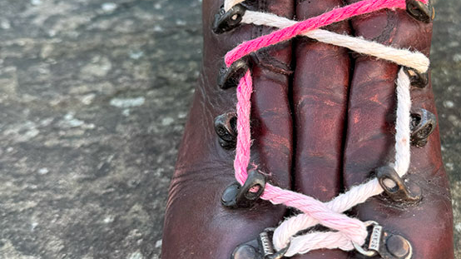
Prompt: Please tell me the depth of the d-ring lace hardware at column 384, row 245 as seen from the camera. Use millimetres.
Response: 364mm

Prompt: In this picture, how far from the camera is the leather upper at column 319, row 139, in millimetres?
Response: 392mm

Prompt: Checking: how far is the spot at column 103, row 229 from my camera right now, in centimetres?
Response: 46.7cm

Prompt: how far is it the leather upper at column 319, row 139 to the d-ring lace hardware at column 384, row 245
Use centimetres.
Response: 5.3cm

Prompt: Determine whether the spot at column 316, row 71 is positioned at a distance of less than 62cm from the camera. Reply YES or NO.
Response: YES

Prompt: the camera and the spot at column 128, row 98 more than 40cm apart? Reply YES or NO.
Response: YES

